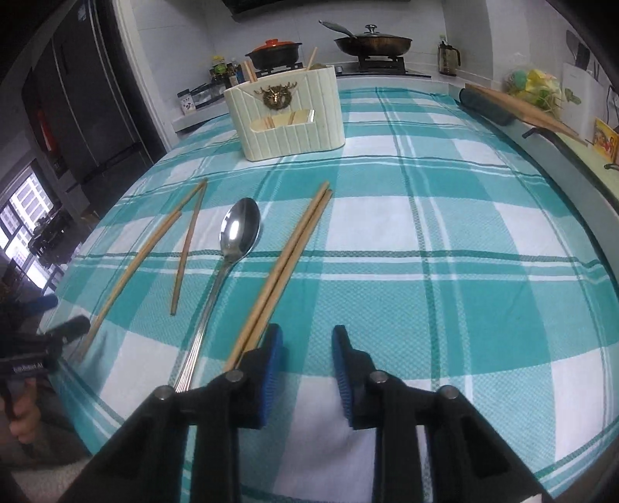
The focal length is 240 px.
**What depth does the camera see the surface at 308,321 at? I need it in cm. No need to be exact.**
roughly 15cm

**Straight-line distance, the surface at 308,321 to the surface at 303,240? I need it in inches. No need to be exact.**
roughly 3in

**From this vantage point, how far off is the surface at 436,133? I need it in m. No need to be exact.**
roughly 0.31m

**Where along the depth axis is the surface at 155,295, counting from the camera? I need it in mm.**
roughly 194mm

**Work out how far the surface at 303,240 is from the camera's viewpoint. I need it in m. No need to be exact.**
roughly 0.20m

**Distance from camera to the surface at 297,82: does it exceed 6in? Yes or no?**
yes

